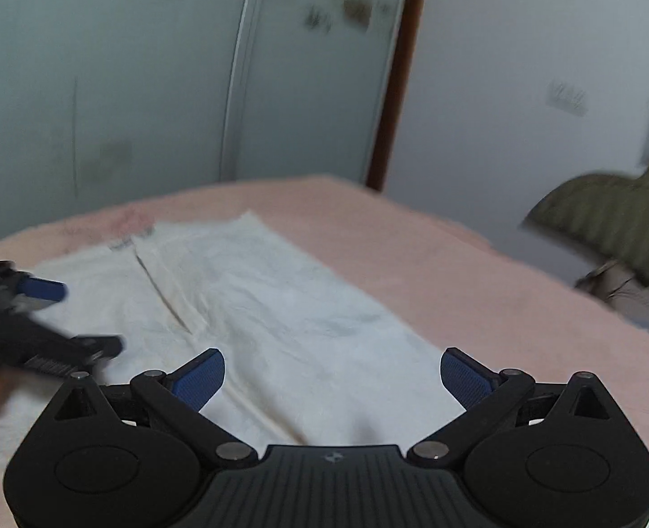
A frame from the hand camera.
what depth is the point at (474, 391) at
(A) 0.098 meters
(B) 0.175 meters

A

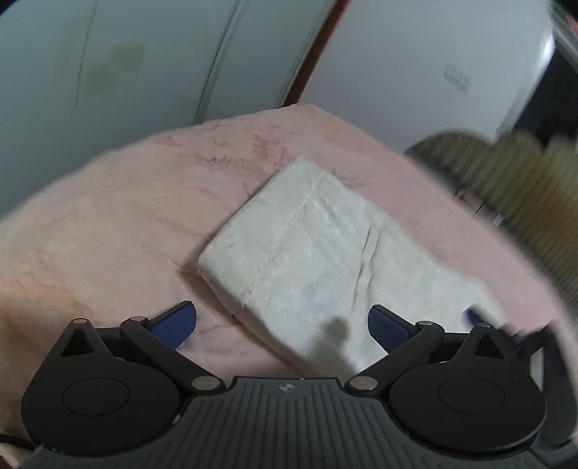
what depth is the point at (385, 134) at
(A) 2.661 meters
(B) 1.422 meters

B

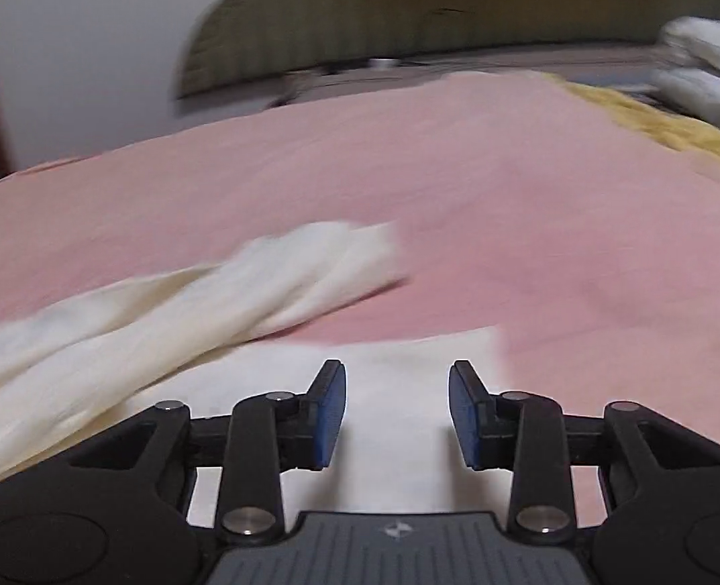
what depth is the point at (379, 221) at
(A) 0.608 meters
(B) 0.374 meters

B

